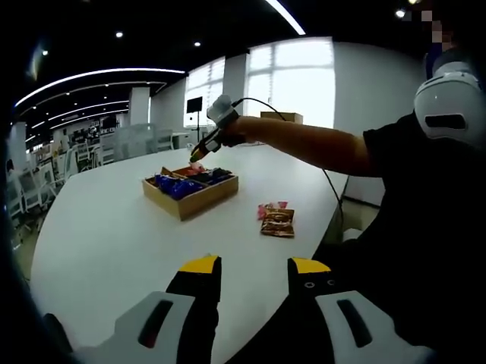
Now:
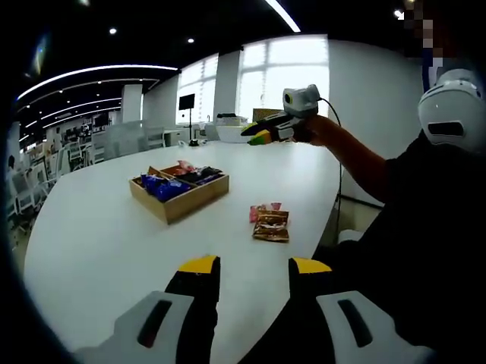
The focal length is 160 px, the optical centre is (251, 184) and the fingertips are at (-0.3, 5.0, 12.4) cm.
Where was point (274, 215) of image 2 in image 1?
[280, 213]
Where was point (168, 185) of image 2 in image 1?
[181, 184]
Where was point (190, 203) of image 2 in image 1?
[203, 201]
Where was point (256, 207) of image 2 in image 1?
[264, 205]
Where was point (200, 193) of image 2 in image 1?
[211, 192]
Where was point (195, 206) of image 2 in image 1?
[207, 204]
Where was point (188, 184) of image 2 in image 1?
[200, 184]
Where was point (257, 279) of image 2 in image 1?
[261, 275]
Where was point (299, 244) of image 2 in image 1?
[303, 240]
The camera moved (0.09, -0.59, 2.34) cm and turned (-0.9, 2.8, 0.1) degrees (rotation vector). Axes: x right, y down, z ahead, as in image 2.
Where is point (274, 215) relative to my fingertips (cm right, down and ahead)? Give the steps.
In image 1: (280, 213)
Lens distortion: small
With the camera's turn undone = (280, 213) rotated by (0.9, -2.8, -0.1) degrees = (272, 210)
Disparity in y = 210 − 215 = -5 px, too small to triangulate
Depth ≈ 29.7 cm
Right of the camera ≈ 4.3 cm
Down from the camera ≈ 6.0 cm
From the fingertips = (right, down, depth) − fingertips = (4.3, 6.0, 29.7) − (-0.3, 5.0, 12.4) = (4.6, 1.0, 17.3) cm
Would the fingertips close on that exact spot? no
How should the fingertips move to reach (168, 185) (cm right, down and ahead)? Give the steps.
In image 1: (181, 184)
Lens distortion: small
With the camera's turn undone = (181, 184) rotated by (0.9, -2.8, -0.1) degrees = (171, 182)
Disparity in x = 171 − 168 = 3 px, too small to triangulate
Depth ≈ 27.3 cm
Right of the camera ≈ -15.9 cm
Down from the camera ≈ 0.2 cm
From the fingertips = (right, down, depth) − fingertips = (-15.9, 0.2, 27.3) − (-0.3, 5.0, 12.4) = (-15.6, -4.8, 14.9) cm
Would the fingertips close on that exact spot? no
